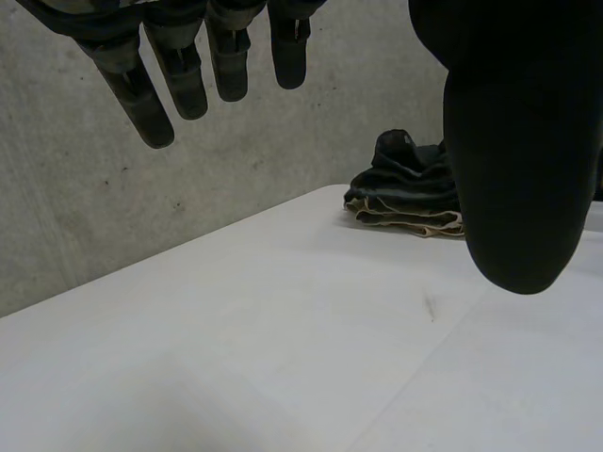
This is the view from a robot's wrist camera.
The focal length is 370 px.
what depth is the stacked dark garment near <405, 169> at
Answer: Approximately 58.5 cm.
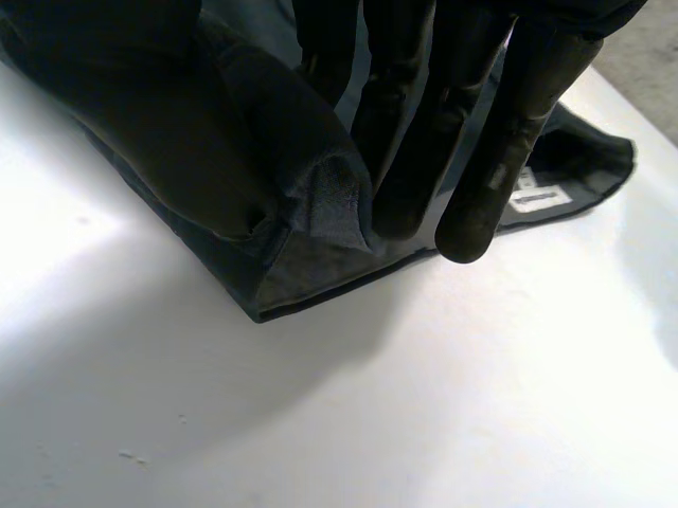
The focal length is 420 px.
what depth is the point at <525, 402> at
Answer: Approximately 19.1 cm.
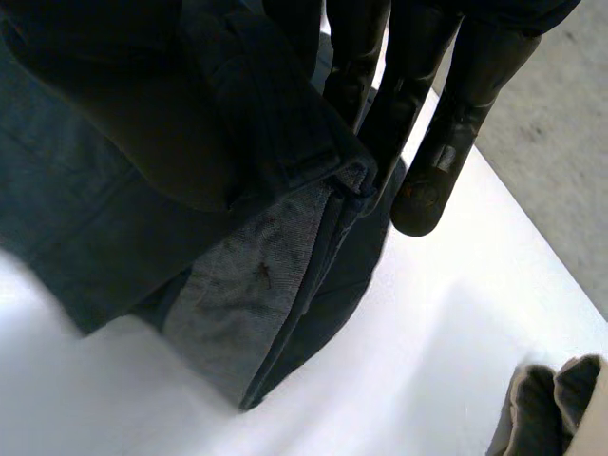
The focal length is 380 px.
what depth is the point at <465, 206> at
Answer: Approximately 44.4 cm.
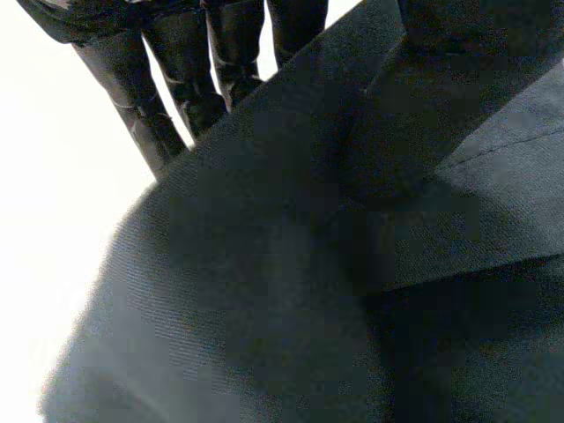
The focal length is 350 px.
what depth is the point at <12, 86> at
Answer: Approximately 49.5 cm.
